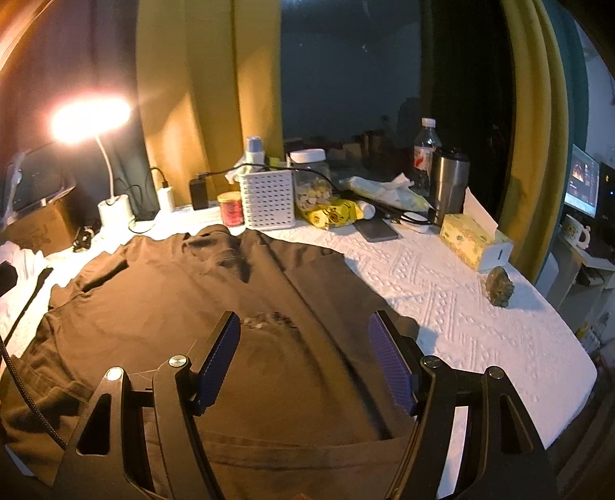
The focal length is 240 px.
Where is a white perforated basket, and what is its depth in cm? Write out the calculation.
Location: (268, 198)
Opposite edges: (242, 203), (293, 198)
Size in the image = √((293 − 242)² + (203 − 198)²) = 51 px
Actual size ≈ 9.5 cm
Distance from the camera = focal length × actual size ÷ size in the image = 240 × 9.5 ÷ 51 = 44.7 cm
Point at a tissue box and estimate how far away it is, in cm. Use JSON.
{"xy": [483, 252], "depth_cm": 29.1}
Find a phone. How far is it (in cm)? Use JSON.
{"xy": [374, 230], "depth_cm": 42.7}
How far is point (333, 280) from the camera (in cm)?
30.2
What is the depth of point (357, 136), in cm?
68.5
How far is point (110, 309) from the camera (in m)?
0.243
